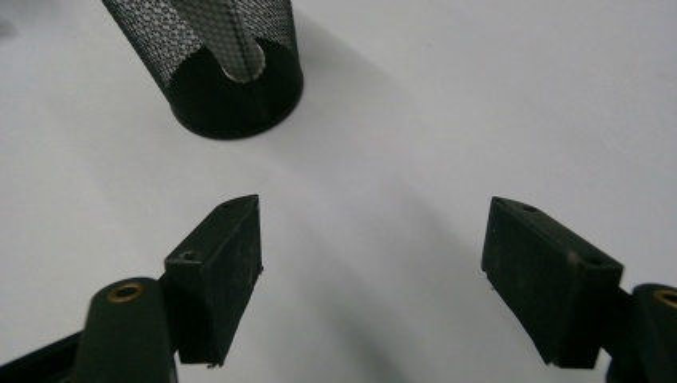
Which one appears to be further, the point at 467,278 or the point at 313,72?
the point at 313,72

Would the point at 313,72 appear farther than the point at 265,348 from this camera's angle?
Yes

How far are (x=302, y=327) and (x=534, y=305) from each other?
0.100m

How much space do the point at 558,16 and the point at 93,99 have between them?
1.059 feet

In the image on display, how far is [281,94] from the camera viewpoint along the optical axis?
19.8 cm

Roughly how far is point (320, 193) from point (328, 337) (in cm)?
7.1

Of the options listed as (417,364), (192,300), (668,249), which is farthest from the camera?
(668,249)

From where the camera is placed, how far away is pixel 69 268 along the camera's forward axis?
0.545 ft

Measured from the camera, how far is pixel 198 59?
6.36 inches

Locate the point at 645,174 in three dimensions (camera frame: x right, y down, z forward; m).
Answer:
(0.167, -0.009, 0.187)

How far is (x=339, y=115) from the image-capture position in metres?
0.209

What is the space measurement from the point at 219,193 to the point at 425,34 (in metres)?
0.177

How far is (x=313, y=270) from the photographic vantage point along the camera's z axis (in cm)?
16.5

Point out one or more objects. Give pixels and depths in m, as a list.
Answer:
- cup (216, 72): 0.167 m

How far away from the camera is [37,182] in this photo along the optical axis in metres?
0.189

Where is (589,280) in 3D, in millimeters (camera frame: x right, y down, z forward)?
(49, 17, 67)

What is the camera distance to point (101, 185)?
0.188 m

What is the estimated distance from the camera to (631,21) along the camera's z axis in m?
0.247
